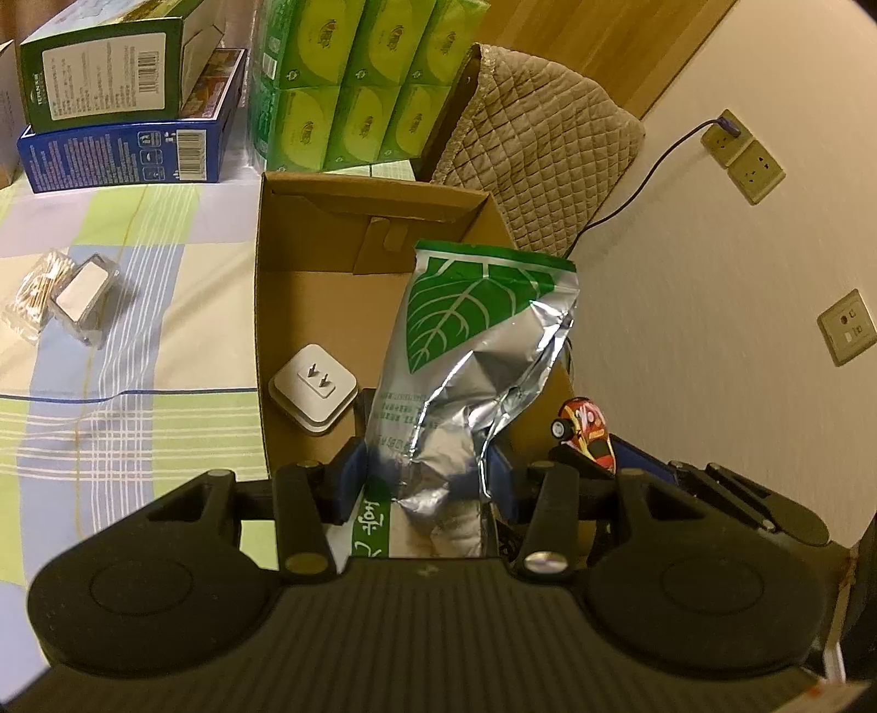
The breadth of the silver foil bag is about 0.056 meters.
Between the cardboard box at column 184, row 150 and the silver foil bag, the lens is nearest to the silver foil bag.
